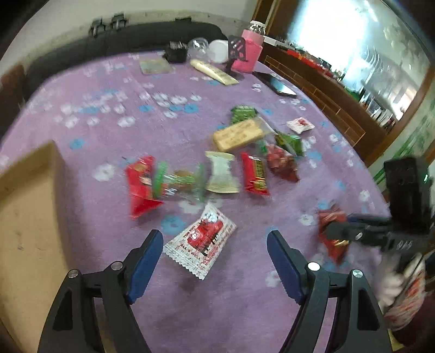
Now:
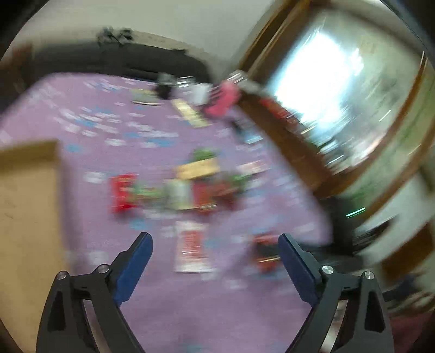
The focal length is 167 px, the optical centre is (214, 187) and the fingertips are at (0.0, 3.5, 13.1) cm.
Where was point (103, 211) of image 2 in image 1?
[120, 213]
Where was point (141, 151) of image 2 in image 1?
[161, 124]
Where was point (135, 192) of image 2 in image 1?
[159, 180]
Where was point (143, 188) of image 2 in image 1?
[168, 173]
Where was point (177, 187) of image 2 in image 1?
[215, 162]
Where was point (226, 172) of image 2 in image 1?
[274, 132]
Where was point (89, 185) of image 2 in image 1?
[98, 184]
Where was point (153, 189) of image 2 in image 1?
[182, 172]
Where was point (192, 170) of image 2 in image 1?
[233, 135]
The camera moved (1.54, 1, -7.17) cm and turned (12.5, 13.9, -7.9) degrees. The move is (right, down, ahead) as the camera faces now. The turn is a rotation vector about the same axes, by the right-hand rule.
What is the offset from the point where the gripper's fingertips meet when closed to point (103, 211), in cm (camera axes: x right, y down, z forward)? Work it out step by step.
In image 1: (120, 213)
Lens distortion: too large to triangulate
Depth ≈ 18.4 cm
Right of the camera ≈ -14.7 cm
Down from the camera ≈ 3.2 cm
Offset = (right, down, depth) - fingertips = (-14.7, 3.2, 18.4) - (0.0, 3.5, 13.1) = (-14.7, -0.3, 5.3) cm
If I closed now, would that point be between the fingertips? no
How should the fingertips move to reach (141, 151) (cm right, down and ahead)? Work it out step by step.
In image 1: (161, 124)
Lens distortion: too large to triangulate
Depth ≈ 29.0 cm
Right of the camera ≈ -13.9 cm
Down from the camera ≈ -6.9 cm
Offset = (right, down, depth) - fingertips = (-13.9, -6.9, 29.0) - (0.0, 3.5, 13.1) = (-13.9, -10.4, 15.9) cm
If I closed now, would that point be between the fingertips? no
